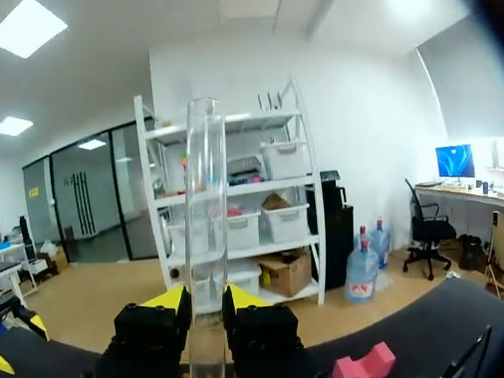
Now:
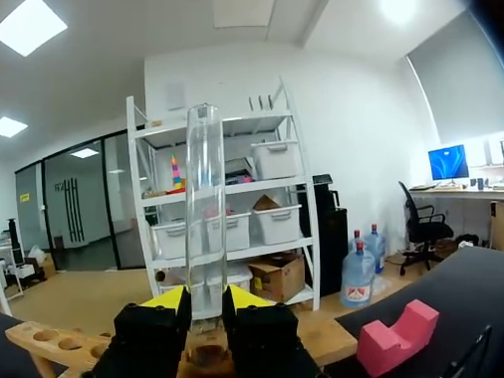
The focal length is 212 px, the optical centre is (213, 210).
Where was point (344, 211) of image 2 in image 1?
[350, 208]
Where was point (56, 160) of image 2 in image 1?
[63, 154]
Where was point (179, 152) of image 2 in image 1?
hidden
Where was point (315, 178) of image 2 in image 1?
[322, 174]
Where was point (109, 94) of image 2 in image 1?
[114, 88]
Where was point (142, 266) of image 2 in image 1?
[155, 256]
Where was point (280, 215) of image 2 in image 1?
[288, 215]
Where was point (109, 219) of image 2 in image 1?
[119, 209]
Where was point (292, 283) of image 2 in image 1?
[299, 279]
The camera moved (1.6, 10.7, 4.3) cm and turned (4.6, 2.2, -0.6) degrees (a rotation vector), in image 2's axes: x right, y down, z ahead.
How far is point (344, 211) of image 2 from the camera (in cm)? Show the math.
Same point in image 1: (350, 208)
Lens distortion: too large to triangulate
Depth ~ 142.6 cm
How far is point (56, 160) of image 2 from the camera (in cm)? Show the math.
Same point in image 1: (63, 154)
Lens distortion: too large to triangulate
Depth ~ 317.1 cm
